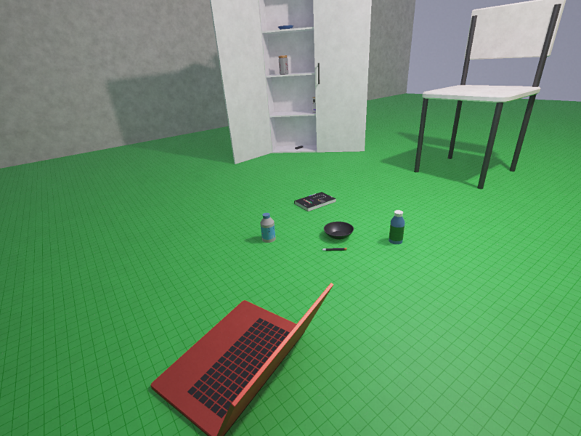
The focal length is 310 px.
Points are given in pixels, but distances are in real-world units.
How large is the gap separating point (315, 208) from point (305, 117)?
1250 millimetres

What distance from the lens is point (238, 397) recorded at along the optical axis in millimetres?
495

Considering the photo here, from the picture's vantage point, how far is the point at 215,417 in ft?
2.146

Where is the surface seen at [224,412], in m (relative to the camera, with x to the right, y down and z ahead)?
(-0.142, 0.415, 0.661)

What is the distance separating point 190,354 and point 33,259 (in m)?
0.961

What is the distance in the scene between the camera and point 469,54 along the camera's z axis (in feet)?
5.941

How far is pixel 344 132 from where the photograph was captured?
2.343 meters

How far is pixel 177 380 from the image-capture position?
73.7cm

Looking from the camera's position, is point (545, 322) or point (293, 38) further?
point (293, 38)

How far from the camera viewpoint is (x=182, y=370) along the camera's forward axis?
0.760 m

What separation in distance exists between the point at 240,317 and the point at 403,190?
1167 millimetres

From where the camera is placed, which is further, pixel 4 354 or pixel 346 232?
pixel 346 232

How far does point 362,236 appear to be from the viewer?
50.55 inches

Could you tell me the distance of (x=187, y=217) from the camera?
1549mm

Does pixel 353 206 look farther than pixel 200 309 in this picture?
Yes

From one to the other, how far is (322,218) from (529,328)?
0.844m

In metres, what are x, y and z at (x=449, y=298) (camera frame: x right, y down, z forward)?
(0.482, 0.243, 0.937)
